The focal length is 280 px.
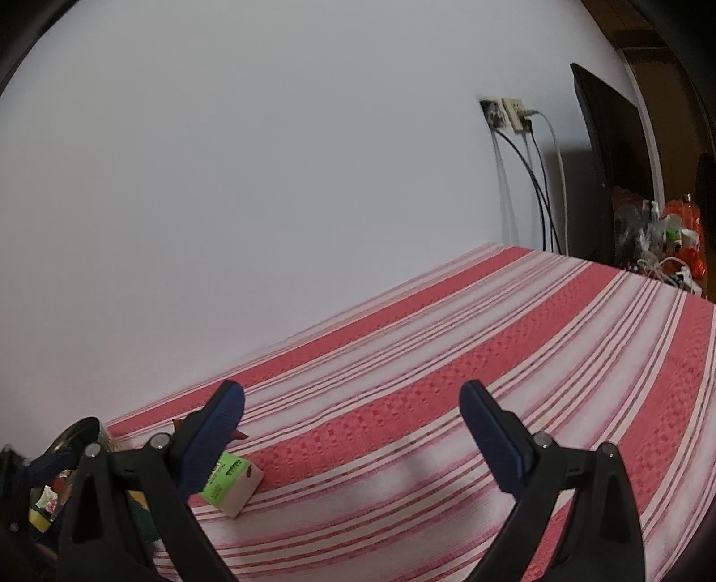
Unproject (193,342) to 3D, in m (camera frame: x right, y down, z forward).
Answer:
(-0.289, 0.067, 0.433)

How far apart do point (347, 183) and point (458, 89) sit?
1.252 feet

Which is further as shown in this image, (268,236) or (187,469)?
(268,236)

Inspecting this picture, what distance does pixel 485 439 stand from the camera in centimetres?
8.2

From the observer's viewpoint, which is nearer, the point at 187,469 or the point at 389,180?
the point at 187,469

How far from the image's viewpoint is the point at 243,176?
0.392 m

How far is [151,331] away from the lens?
0.400 m

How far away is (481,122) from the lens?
493 mm

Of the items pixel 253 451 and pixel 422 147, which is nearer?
pixel 253 451

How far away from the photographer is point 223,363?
46.3cm

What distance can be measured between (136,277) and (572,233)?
1.213 meters

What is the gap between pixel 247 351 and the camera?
1.555 feet

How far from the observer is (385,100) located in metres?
0.420

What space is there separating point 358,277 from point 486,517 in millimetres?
436

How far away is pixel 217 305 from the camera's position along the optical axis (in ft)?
1.422

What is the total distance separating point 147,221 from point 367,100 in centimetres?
45.3

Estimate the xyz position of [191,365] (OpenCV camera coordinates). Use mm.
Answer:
(-303, 115, 442)
